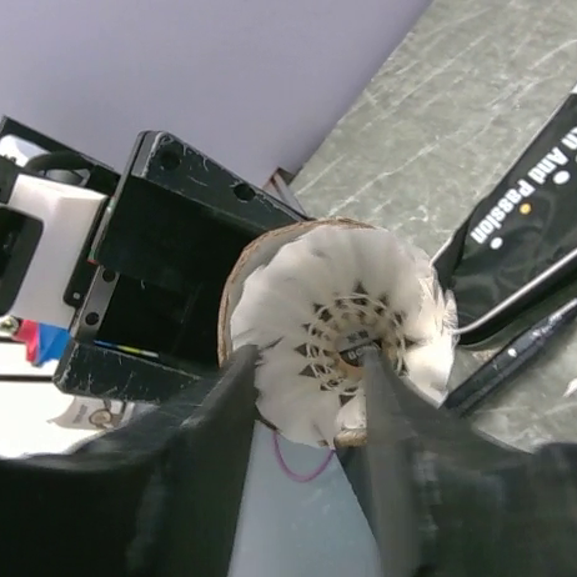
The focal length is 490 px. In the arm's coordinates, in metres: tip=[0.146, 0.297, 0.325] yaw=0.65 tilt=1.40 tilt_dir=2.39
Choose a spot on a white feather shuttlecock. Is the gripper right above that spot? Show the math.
White feather shuttlecock: pixel (337, 312)
Where the gripper would land: (315, 359)
Offset right in the picture ≈ 0.007 m
Offset up in the picture ≈ 0.015 m
Picture right, in the arm's axes = (cos(yaw), sin(yaw)) = (cos(0.65), sin(0.65)) = (0.796, 0.605)
Picture up, in the arm's axes = (-sin(yaw), cos(yaw)) = (-0.605, 0.796)
Move = offset right × picture right + offset up × picture up = 0.007 × (0.796, 0.605) + 0.015 × (-0.605, 0.796) = (-0.004, 0.016) m
New position = tip + move = (0.146, 0.297) + (-0.004, 0.016) = (0.142, 0.313) m
Distance to move = √((-0.004)² + 0.016²) = 0.016 m
Lined up (within 0.02 m)? 0.016 < 0.02, so yes
